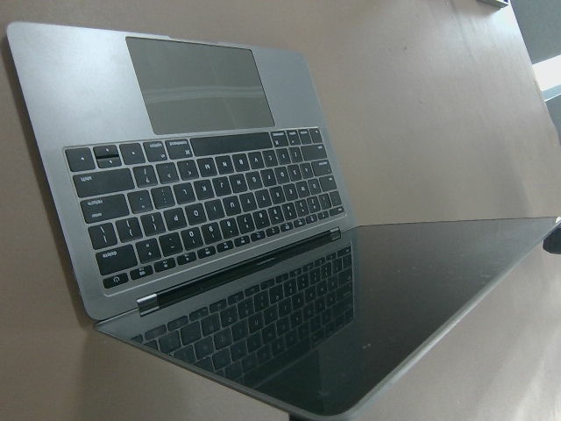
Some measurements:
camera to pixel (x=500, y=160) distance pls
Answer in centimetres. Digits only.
85.4
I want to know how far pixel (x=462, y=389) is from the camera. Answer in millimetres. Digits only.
561
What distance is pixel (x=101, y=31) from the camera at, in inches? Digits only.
12.5
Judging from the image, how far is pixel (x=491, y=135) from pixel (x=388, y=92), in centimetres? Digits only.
37.1
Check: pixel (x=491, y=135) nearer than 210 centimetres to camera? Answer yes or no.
yes
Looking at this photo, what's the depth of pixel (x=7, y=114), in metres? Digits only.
0.268
